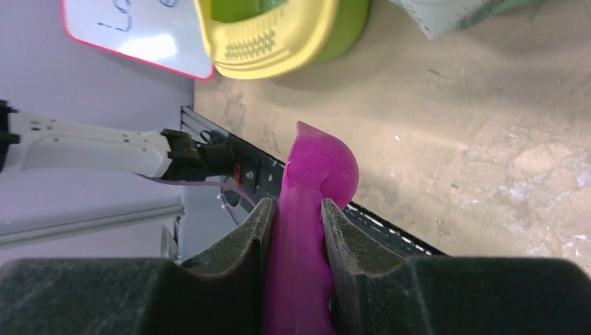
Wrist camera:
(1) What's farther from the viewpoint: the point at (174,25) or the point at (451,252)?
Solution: point at (174,25)
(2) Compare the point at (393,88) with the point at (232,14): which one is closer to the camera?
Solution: point at (393,88)
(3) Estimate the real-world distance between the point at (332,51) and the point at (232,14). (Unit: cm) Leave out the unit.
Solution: 22.6
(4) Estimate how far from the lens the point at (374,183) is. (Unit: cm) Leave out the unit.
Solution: 36.7
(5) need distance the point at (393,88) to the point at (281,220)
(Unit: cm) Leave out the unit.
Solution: 26.0
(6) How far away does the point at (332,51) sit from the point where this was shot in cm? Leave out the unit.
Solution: 34.3
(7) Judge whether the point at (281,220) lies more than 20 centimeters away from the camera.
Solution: No
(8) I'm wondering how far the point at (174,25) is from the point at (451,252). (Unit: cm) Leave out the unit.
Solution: 59.2
